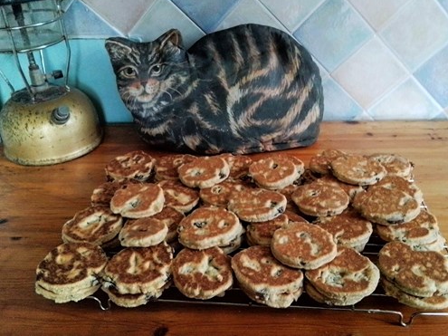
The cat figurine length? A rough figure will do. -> 273 mm
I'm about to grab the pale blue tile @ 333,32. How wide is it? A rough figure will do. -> 85 mm
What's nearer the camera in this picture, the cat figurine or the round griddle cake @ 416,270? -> the round griddle cake
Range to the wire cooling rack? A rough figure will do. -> 722 mm
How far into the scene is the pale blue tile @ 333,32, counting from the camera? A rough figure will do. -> 971 mm
